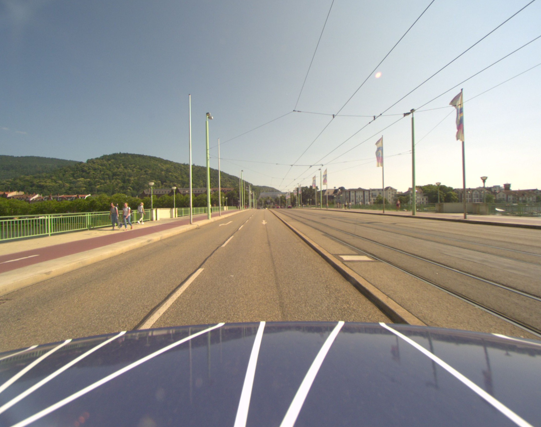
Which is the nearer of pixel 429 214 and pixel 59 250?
pixel 59 250

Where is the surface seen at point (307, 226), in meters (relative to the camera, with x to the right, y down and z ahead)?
(2.35, 0.85, 15.29)

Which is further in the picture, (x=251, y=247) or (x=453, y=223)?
(x=453, y=223)

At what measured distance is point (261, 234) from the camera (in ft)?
41.9

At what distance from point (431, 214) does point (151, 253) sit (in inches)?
1033

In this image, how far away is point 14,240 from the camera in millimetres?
9122

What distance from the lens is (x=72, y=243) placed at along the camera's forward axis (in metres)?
9.47

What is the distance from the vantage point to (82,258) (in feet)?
22.9

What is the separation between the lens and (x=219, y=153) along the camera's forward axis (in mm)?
29087

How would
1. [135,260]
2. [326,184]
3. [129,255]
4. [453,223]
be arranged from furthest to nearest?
[326,184] → [453,223] → [129,255] → [135,260]

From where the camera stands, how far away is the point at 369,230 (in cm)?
1297

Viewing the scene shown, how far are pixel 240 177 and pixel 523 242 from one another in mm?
50377

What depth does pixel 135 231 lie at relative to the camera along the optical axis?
13730 mm

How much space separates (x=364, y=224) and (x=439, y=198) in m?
16.5

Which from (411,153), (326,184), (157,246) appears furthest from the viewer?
(326,184)

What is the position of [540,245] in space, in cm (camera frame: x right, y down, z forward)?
(980, 113, 885)

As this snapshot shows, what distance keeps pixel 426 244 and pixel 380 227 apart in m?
5.65

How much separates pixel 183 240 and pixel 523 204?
2484 cm

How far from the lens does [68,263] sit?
640 centimetres

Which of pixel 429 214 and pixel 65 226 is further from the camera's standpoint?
pixel 429 214

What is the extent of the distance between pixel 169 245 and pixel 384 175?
28.0 m

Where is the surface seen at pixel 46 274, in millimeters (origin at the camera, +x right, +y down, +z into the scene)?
(-5293, 1437, 5349)

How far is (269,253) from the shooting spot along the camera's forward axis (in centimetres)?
780
